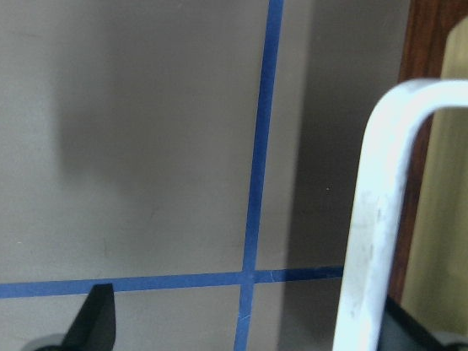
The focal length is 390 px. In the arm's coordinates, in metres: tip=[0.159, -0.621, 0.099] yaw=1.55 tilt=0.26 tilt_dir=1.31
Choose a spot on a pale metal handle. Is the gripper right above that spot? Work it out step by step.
Pale metal handle: at (375, 224)
Spot straight below the gripper: (178, 208)
Gap right in the image ~ 0.035 m
Gap up in the image ~ 0.039 m (measured in the arm's xy plane; from this camera angle, the point appears below the landing spot)
Image right, in the arm's axes = (cos(yaw), sin(yaw)) = (cos(1.55), sin(1.55)) = (0.021, 1.000)
Image up, in the arm's axes = (-sin(yaw), cos(yaw)) = (-1.000, 0.021)
Move = gap right * image right + gap up * image up = 0.035 * (0.021, 1.000) + 0.039 * (-1.000, 0.021) = (-0.038, 0.036) m
New position = tip + move = (0.159, -0.621) + (-0.038, 0.036) = (0.121, -0.585) m
Distance to move = sqrt((-0.038)**2 + 0.036**2) = 0.052 m
Lined up (within 0.02 m)? 0.052 >= 0.02, so no
